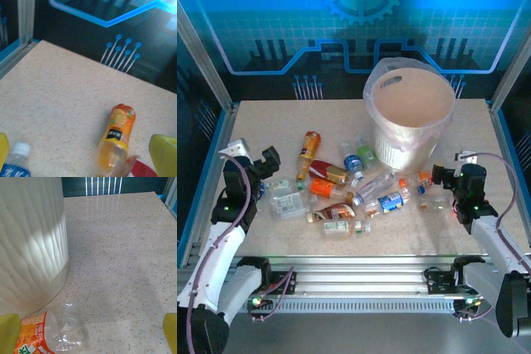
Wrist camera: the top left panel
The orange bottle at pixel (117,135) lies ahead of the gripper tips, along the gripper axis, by 7 inches.
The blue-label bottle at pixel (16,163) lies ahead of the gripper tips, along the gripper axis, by 3 inches.
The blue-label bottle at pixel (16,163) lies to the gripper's left.
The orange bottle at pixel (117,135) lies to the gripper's right.
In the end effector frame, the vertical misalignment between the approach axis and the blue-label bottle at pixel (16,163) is 6 inches down.
